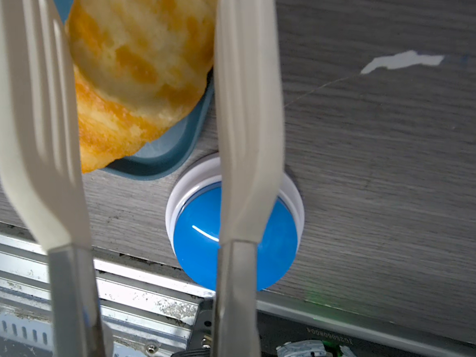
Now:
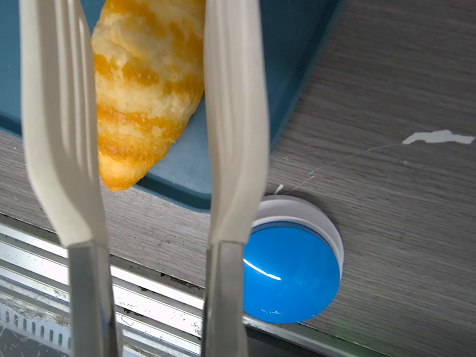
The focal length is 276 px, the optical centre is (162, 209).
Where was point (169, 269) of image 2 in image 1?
[123, 247]
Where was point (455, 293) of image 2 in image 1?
[429, 242]
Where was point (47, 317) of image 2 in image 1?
[6, 311]
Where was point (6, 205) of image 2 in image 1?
out of view
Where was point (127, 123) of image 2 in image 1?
moved
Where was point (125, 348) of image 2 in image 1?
hidden
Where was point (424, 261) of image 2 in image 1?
[393, 209]
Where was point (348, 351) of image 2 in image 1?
[320, 314]
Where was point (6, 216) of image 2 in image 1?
out of view
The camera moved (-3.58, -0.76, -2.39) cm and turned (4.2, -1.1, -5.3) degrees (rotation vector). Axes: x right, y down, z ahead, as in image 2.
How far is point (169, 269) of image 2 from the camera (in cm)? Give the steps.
In image 1: (123, 247)
Lens distortion: small
Corrected for the turn = (123, 247) rotated by (-4.2, 1.1, 5.3) degrees = (124, 264)
Disparity in x = 124 − 169 = -45 px
Pixels from centre = 124 − 162 = -38 px
Depth = (focal length × move right − pixels from centre × move ahead) ÷ disparity = (276 × (-3.58) − (-38) × (-2.39)) ÷ (-45) = (-988.08 − 90.82) ÷ (-45) = -1078.9 ÷ (-45) = 24.0 cm
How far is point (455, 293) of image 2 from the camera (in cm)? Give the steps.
In image 1: (429, 242)
Lens distortion: small, but non-square pixels can throw off triangulation
Depth ≈ 18.9 cm
